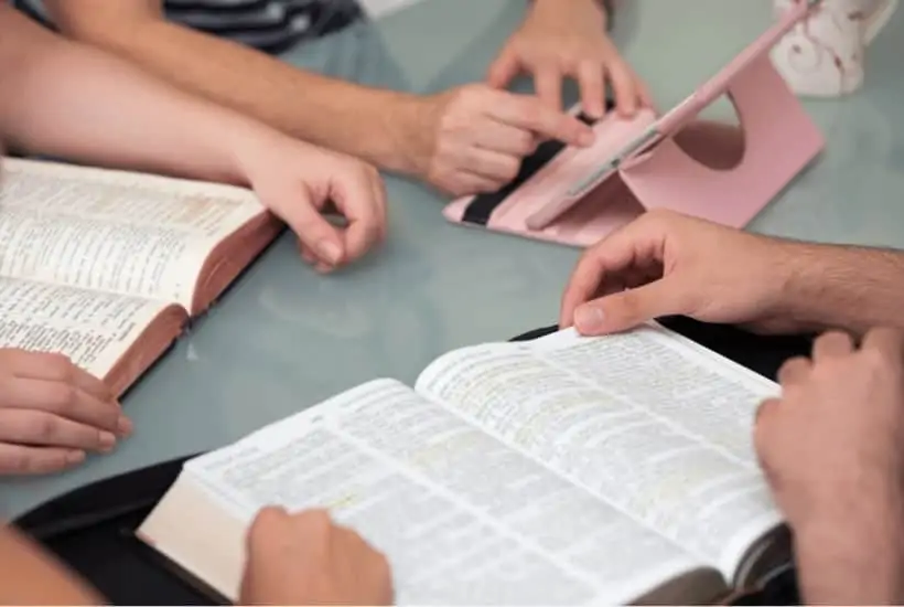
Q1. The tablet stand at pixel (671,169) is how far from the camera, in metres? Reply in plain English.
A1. Roughly 1.137 metres from the viewpoint.

